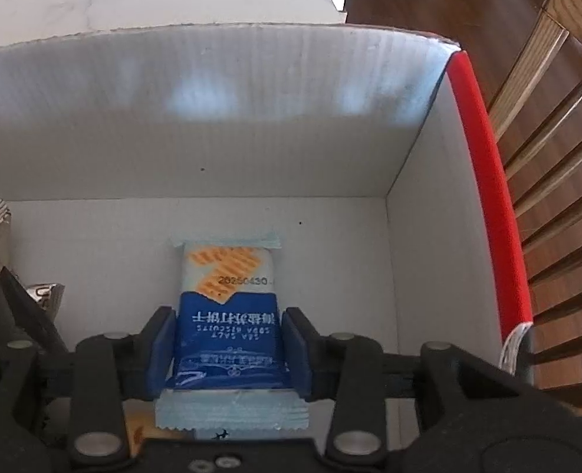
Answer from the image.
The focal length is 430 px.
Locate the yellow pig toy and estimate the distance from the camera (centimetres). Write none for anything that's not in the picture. none
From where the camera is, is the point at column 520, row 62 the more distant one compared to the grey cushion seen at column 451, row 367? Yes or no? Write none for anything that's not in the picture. none
